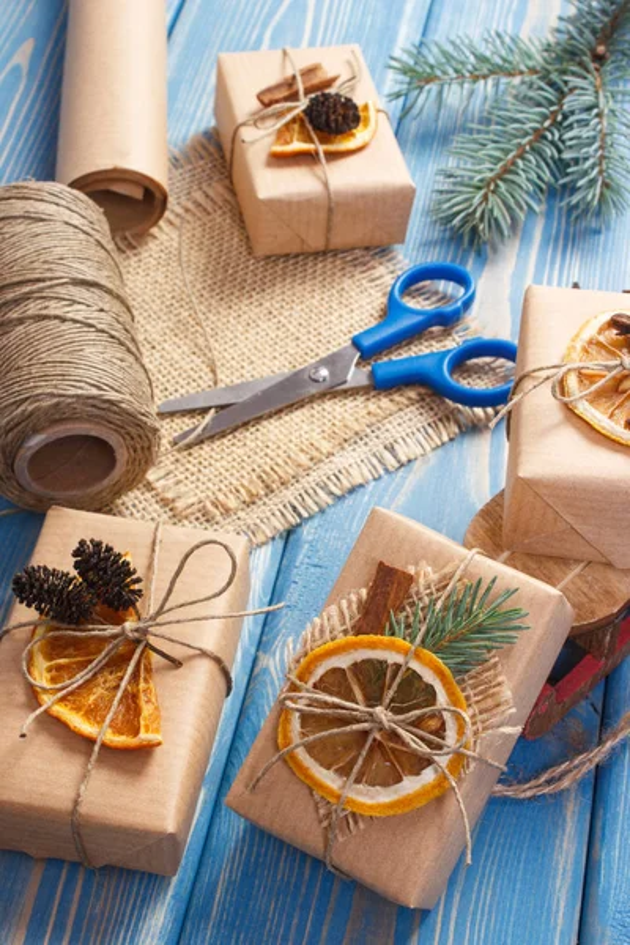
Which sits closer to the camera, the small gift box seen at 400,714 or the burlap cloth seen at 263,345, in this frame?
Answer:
the small gift box
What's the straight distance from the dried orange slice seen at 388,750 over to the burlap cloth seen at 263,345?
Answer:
21.9 centimeters
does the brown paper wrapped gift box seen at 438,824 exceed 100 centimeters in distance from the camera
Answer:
no
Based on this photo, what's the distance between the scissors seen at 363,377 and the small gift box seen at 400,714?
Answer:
18.5 centimeters
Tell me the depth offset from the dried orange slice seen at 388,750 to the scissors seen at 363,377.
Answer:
14.4 centimeters
